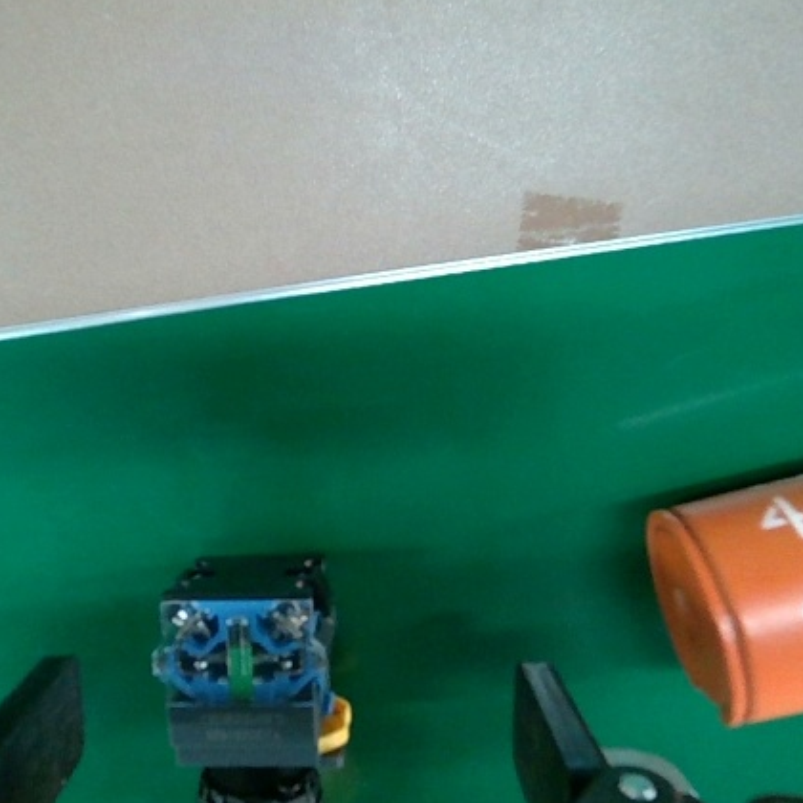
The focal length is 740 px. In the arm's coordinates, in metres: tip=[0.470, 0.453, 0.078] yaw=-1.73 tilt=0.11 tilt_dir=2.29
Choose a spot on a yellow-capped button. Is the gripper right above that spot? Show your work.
Yellow-capped button: pixel (236, 668)
Spot straight below the gripper: (304, 681)
Gap right in the image ≈ -0.010 m
Gap up in the image ≈ 0.015 m
Image right, in the arm's axes = (cos(yaw), sin(yaw)) = (cos(-1.73), sin(-1.73)) = (-0.159, -0.987)
Image up, in the arm's axes = (-sin(yaw), cos(yaw)) = (0.987, -0.159)
Move = gap right * image right + gap up * image up = -0.010 * (-0.159, -0.987) + 0.015 * (0.987, -0.159) = (0.016, 0.007) m
New position = tip + move = (0.470, 0.453) + (0.016, 0.007) = (0.486, 0.460) m
Distance to move = sqrt(0.016^2 + 0.007^2) = 0.017 m
Lined up (within 0.02 m)? 0.017 < 0.02, so yes
